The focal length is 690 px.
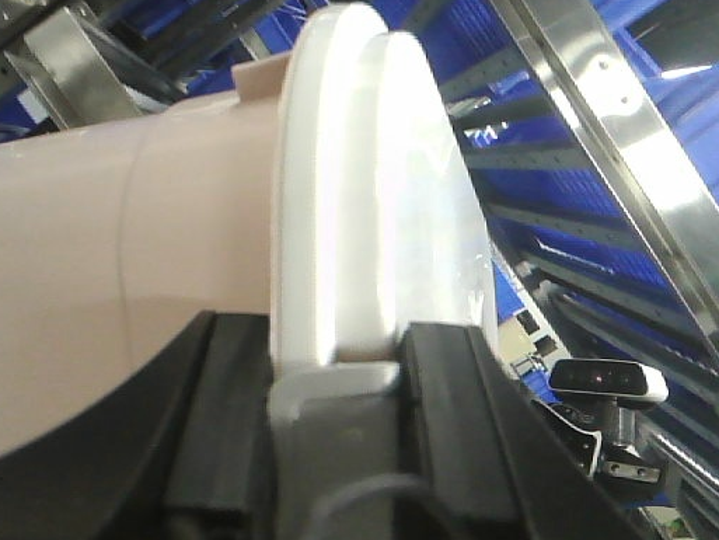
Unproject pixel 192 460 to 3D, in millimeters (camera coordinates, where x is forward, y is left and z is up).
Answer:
(78, 19, -21)

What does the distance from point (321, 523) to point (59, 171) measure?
0.356 feet

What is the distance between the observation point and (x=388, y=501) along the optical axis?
81 mm

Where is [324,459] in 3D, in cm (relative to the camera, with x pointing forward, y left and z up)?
(8.9, 0.5, -2.4)

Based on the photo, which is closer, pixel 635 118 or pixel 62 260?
pixel 62 260

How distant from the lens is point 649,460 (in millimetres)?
442

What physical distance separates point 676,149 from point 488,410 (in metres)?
0.823

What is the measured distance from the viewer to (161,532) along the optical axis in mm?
72

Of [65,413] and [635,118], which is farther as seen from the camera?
[635,118]

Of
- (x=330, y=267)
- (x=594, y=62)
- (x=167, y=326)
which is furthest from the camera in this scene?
(x=594, y=62)

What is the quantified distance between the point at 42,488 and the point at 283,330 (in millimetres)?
38

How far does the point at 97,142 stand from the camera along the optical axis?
158 millimetres

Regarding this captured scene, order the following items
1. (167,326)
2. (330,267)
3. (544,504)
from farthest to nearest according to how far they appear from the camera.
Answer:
1. (167,326)
2. (330,267)
3. (544,504)

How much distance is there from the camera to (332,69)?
0.111 meters

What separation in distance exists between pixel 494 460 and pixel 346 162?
4.9 centimetres

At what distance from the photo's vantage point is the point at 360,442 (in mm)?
91

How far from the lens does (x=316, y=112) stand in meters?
0.107

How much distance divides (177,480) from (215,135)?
0.093 meters

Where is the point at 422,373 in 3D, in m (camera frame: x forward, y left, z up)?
(0.094, -0.008, -0.014)

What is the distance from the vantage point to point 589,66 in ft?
2.597

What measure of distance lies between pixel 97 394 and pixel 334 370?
0.068 m

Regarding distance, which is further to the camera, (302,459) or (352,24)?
(352,24)

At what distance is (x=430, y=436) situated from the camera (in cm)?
8.3
